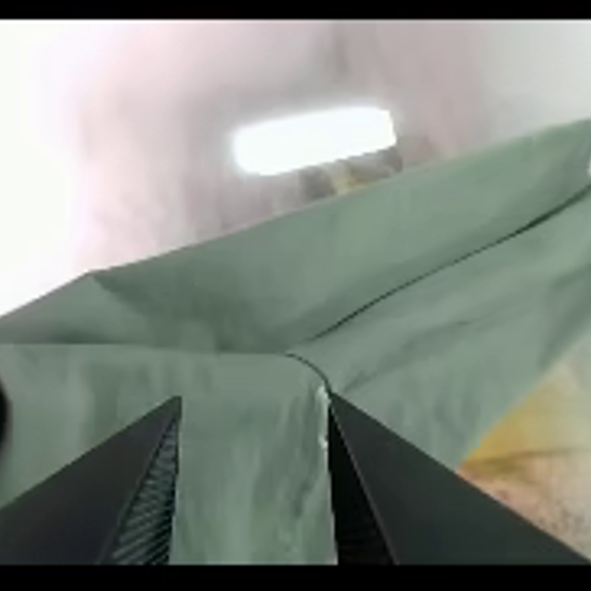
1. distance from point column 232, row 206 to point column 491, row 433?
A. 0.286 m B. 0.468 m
A. 0.286 m
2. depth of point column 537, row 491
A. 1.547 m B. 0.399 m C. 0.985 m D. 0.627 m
D. 0.627 m
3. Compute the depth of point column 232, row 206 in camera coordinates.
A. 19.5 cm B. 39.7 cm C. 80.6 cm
B. 39.7 cm
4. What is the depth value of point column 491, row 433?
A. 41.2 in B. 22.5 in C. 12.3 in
B. 22.5 in
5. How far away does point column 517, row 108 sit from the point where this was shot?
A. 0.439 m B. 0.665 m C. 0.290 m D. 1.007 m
B. 0.665 m
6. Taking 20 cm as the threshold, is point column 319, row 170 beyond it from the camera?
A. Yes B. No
A. Yes
